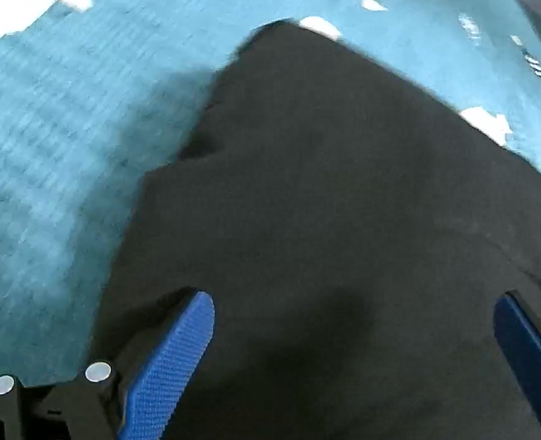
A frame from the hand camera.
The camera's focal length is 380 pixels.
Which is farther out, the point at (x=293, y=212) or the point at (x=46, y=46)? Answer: the point at (x=46, y=46)
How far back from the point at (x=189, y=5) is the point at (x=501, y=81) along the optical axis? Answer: approximately 21.8 cm
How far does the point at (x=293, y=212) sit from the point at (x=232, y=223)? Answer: approximately 2.6 cm
